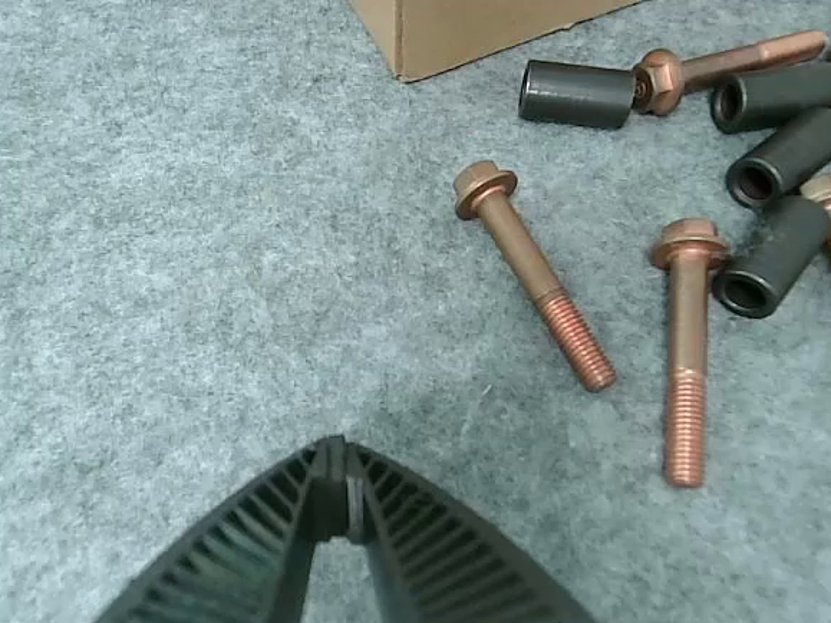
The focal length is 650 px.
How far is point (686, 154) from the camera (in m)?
0.213
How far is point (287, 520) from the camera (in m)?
0.106
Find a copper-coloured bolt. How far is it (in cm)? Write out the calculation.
Pixel: (691, 247)
Endpoints: (666, 475), (693, 218)
Span in the image = sqrt((693 - 666)^2 + (475 - 218)^2) = 258 px
Real span ≈ 7.2 cm
Depth = focal length * real span / span in the image = 650 * 7.2 / 258 = 18.1 cm
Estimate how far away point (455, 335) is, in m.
0.188
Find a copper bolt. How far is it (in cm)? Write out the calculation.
Pixel: (482, 185)
Endpoints: (471, 165), (577, 375)
Span in the image = sqrt((577 - 471)^2 + (375 - 165)^2) = 235 px
Real span ≈ 7.0 cm
Depth = focal length * real span / span in the image = 650 * 7.0 / 235 = 19.4 cm
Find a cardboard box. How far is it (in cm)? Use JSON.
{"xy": [425, 36], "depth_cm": 20.8}
